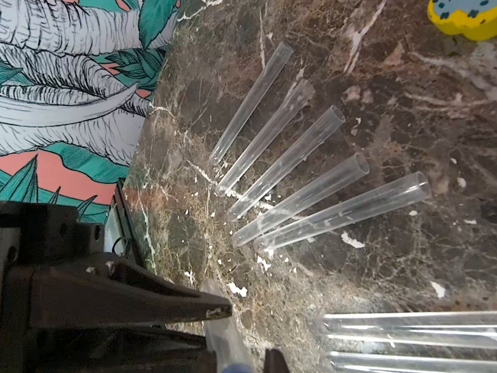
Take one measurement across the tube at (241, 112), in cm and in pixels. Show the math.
Physical size ~ 15.2 cm
Opposite edges: (210, 159), (288, 45)
Size in pixels = sqrt((288 - 210)**2 + (159 - 45)**2) = 138 px
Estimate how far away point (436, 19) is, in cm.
18.3
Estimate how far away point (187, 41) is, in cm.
55.0
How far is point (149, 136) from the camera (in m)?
0.623
